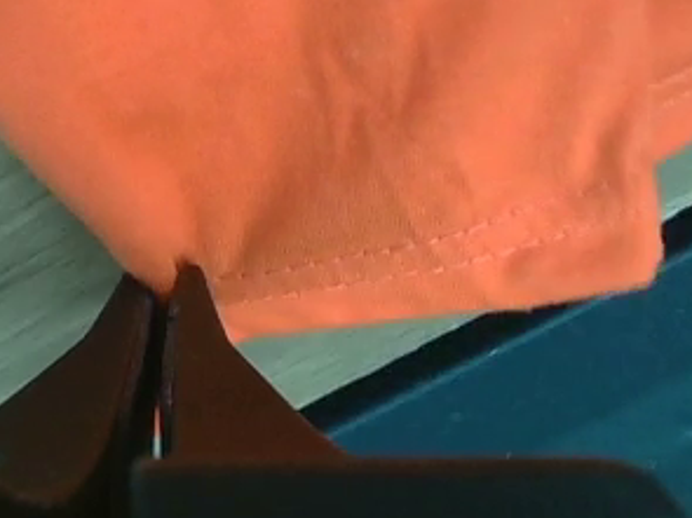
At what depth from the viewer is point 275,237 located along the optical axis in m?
0.145

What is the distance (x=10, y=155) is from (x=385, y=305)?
67 millimetres

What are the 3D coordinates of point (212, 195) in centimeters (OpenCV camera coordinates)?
(-2.0, -1.0, 13.8)

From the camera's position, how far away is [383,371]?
18.8 centimetres

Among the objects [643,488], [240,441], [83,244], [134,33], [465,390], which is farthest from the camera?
[465,390]

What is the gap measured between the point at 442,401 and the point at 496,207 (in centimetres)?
6.0

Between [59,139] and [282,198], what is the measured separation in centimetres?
3.6

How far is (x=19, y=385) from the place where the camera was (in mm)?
155

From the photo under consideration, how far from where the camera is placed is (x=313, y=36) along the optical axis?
0.420 feet

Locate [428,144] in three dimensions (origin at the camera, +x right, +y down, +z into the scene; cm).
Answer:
(1.2, -1.8, 14.1)

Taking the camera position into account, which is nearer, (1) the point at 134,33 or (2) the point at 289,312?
(1) the point at 134,33

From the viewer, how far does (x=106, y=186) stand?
129 mm

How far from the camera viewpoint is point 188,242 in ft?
0.457

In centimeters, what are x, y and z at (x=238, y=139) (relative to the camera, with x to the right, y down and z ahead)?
(-1.6, -1.8, 13.4)

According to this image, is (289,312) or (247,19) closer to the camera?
(247,19)

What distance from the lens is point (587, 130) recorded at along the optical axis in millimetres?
147

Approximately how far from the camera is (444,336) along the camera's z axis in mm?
187

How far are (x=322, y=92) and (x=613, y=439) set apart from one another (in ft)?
0.431

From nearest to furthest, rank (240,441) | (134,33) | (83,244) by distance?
(240,441), (134,33), (83,244)

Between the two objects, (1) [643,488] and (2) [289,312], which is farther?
(2) [289,312]

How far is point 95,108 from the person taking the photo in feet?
0.403

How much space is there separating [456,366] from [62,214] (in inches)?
3.58

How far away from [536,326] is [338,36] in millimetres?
87
